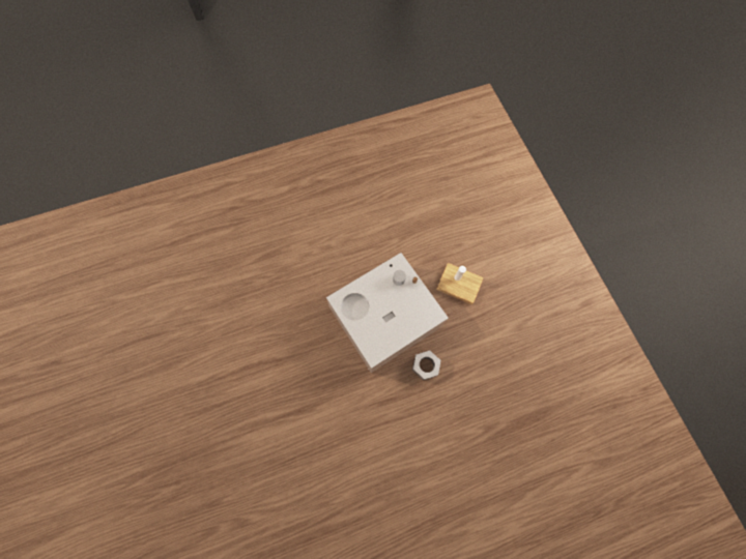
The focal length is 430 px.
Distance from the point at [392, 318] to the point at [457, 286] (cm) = 13 cm
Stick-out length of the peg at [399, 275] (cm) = 2 cm
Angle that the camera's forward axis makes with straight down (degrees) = 19 deg
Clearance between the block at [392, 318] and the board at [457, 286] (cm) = 3 cm
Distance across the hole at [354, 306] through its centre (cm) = 4 cm
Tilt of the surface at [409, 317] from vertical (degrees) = 90 deg
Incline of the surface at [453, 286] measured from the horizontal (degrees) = 1 deg
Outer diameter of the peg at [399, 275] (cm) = 2 cm
